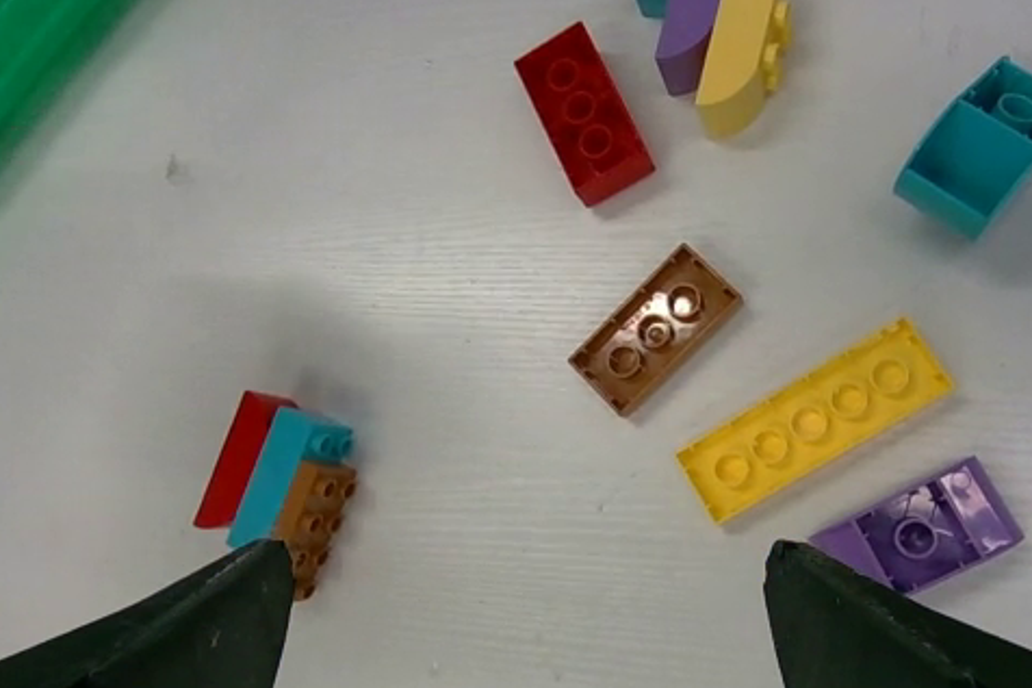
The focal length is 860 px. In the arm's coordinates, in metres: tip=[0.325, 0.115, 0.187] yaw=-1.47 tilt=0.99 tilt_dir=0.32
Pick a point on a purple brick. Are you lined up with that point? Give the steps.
Purple brick: at (948, 524)
Going straight down, the gripper lands at: (690, 537)
Offset right in the image ~ 0.088 m
Offset up in the image ~ 0.004 m
Image right, in the arm's axes = (cos(yaw), sin(yaw)) = (cos(-1.47), sin(-1.47)) = (0.101, -0.995)
Image up, in the arm's axes = (-sin(yaw), cos(yaw)) = (0.995, 0.101)
Move = offset right * image right + offset up * image up = 0.088 * (0.101, -0.995) + 0.004 * (0.995, 0.101) = (0.013, -0.087) m
Target = tip + move = (0.325, 0.115) + (0.013, -0.087) = (0.338, 0.028) m
Distance to move = sqrt(0.013**2 + (-0.087)**2) = 0.088 m
Lined up (within 0.02 m)? 0.088 >= 0.02, so no
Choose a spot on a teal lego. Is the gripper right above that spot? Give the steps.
Teal lego: at (1011, 118)
Going straight down, the gripper lands at: (690, 537)
Offset right in the image ~ 0.108 m
Offset up in the image ~ 0.128 m
Image right, in the arm's axes = (cos(yaw), sin(yaw)) = (cos(-1.47), sin(-1.47)) = (0.101, -0.995)
Image up, in the arm's axes = (-sin(yaw), cos(yaw)) = (0.995, 0.101)
Move = offset right * image right + offset up * image up = 0.108 * (0.101, -0.995) + 0.128 * (0.995, 0.101) = (0.138, -0.095) m
Target = tip + move = (0.325, 0.115) + (0.138, -0.095) = (0.463, 0.020) m
Distance to move = sqrt(0.138**2 + (-0.095)**2) = 0.168 m
Lined up (within 0.02 m)? 0.168 >= 0.02, so no
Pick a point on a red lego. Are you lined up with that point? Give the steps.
Red lego: at (571, 90)
Going straight down, the gripper lands at: (690, 537)
Offset right in the image ~ -0.038 m
Offset up in the image ~ 0.174 m
Image right, in the arm's axes = (cos(yaw), sin(yaw)) = (cos(-1.47), sin(-1.47)) = (0.101, -0.995)
Image up, in the arm's axes = (-sin(yaw), cos(yaw)) = (0.995, 0.101)
Move = offset right * image right + offset up * image up = -0.038 * (0.101, -0.995) + 0.174 * (0.995, 0.101) = (0.169, 0.055) m
Target = tip + move = (0.325, 0.115) + (0.169, 0.055) = (0.494, 0.170) m
Distance to move = sqrt(0.169**2 + 0.055**2) = 0.178 m
Lined up (within 0.02 m)? 0.178 >= 0.02, so no
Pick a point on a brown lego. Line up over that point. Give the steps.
Brown lego: at (684, 302)
Going straight down, the gripper lands at: (690, 537)
Offset right in the image ~ 0.001 m
Offset up in the image ~ 0.089 m
Image right, in the arm's axes = (cos(yaw), sin(yaw)) = (cos(-1.47), sin(-1.47)) = (0.101, -0.995)
Image up, in the arm's axes = (-sin(yaw), cos(yaw)) = (0.995, 0.101)
Move = offset right * image right + offset up * image up = 0.001 * (0.101, -0.995) + 0.089 * (0.995, 0.101) = (0.089, 0.008) m
Target = tip + move = (0.325, 0.115) + (0.089, 0.008) = (0.414, 0.123) m
Distance to move = sqrt(0.089**2 + 0.008**2) = 0.089 m
Lined up already (within 0.02 m)? 0.089 >= 0.02, so no
